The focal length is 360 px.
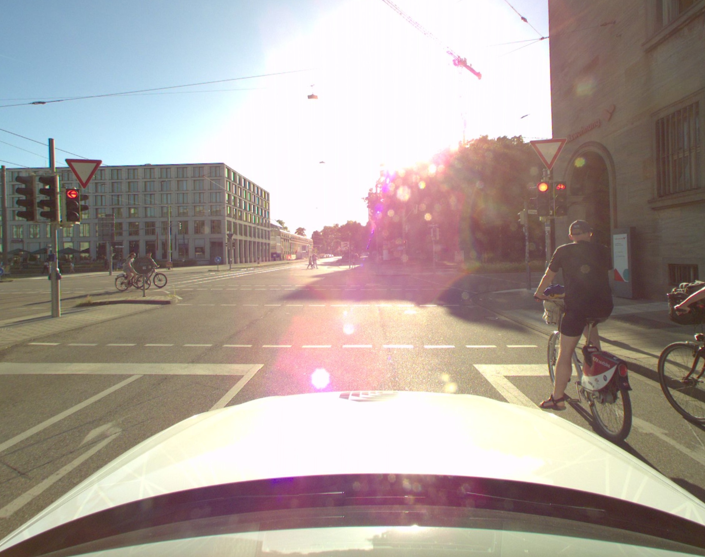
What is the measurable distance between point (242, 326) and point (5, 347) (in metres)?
3.87

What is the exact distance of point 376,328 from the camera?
25.9 ft

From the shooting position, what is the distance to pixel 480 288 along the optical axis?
1605 cm

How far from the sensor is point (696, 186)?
25.4ft

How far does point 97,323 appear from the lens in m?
8.67

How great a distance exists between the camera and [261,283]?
20291 mm

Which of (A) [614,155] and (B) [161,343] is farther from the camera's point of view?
(A) [614,155]

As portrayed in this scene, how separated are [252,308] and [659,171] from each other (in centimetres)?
1147

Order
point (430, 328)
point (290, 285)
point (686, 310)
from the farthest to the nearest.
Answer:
point (290, 285) → point (430, 328) → point (686, 310)

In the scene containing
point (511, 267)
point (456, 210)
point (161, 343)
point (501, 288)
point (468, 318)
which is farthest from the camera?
point (456, 210)

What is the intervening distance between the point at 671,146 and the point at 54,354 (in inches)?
532

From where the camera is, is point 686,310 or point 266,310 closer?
point 686,310

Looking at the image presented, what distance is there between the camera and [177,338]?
707 cm

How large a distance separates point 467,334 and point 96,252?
309 ft

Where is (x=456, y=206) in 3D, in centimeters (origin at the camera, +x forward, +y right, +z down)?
(4060, 1190, -813)

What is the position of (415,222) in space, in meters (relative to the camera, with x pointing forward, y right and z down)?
(43.81, 7.72, -6.82)

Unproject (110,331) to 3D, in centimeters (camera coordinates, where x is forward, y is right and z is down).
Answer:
(785, -503, 107)

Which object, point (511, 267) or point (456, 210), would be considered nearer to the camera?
point (511, 267)

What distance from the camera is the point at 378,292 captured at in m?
15.4

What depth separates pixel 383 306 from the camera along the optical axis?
11.0 metres

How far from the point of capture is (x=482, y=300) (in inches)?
477

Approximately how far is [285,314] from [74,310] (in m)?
6.21

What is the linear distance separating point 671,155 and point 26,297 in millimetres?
23313
